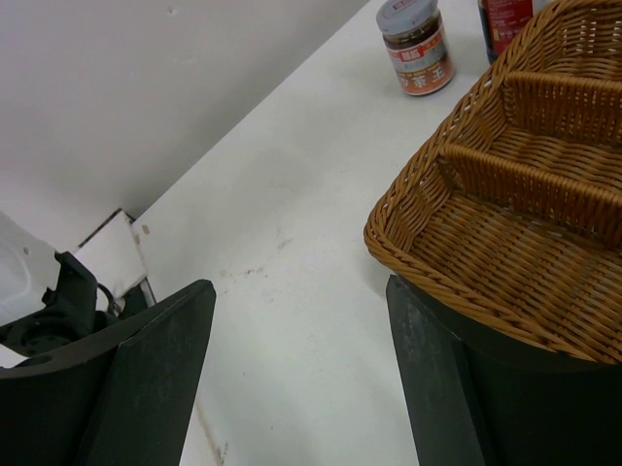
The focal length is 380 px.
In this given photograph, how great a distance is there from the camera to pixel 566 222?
26.4cm

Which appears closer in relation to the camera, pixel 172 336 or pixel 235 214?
pixel 172 336

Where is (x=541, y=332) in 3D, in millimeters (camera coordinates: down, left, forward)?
(51, -121, 200)

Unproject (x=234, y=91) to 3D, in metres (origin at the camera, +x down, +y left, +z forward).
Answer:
(-0.249, 0.134, 0.655)

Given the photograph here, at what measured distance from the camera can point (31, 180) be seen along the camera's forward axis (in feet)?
1.820

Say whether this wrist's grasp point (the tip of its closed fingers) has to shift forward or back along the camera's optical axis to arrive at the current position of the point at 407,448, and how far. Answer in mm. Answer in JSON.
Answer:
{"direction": "forward", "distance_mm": 104}

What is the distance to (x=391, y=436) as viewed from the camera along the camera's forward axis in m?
0.262

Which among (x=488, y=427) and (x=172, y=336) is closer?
(x=488, y=427)

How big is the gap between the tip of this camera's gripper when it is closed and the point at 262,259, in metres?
0.274

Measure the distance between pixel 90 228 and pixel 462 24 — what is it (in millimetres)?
637

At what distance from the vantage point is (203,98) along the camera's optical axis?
0.632m

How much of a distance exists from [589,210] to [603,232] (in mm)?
24

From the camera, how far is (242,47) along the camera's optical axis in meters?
0.624

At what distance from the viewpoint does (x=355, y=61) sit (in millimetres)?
550

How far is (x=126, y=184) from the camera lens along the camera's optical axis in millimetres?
636

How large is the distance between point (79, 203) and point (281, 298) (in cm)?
43.1

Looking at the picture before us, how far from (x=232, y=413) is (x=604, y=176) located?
353 millimetres

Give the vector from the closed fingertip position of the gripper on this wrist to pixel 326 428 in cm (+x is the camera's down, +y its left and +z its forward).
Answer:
(12.6, -1.5, 13.7)

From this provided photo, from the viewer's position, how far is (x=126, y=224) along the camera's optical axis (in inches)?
23.92

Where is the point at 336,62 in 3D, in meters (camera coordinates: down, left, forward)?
(-0.262, -0.036, 0.573)

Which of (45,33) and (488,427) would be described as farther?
(45,33)

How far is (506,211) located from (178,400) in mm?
279

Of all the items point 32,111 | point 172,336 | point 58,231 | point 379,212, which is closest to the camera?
point 172,336

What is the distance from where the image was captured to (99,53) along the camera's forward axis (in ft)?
1.718

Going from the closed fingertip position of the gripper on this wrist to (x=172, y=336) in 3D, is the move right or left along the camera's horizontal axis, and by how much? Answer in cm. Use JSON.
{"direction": "left", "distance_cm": 3.4}

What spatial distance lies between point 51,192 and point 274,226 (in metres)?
0.386

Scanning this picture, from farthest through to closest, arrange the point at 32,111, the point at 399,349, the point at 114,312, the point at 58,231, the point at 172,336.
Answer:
the point at 58,231, the point at 32,111, the point at 114,312, the point at 399,349, the point at 172,336
